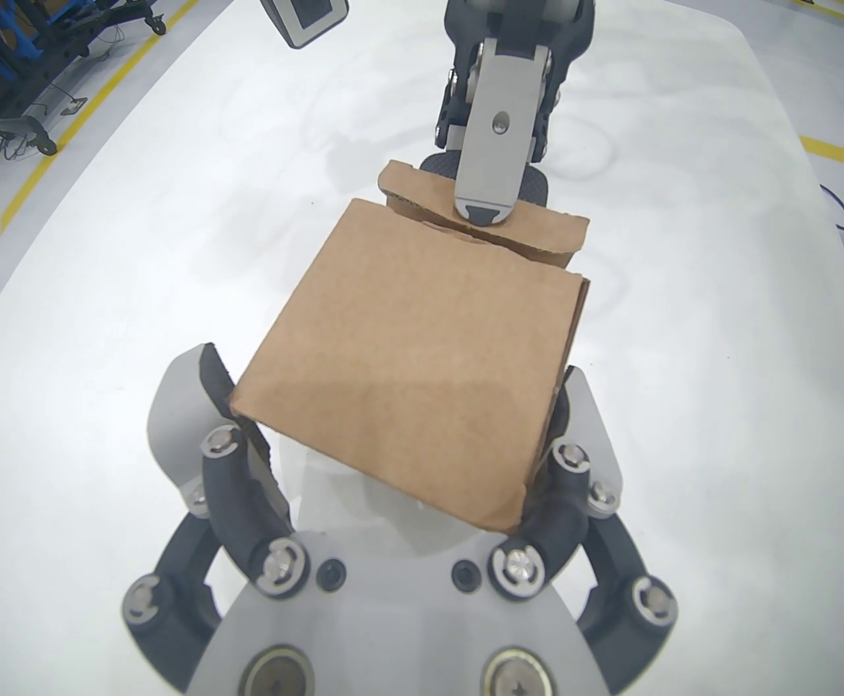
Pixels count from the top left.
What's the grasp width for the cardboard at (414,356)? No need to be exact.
Approx. 9 centimetres
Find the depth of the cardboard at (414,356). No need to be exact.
Approx. 9 centimetres
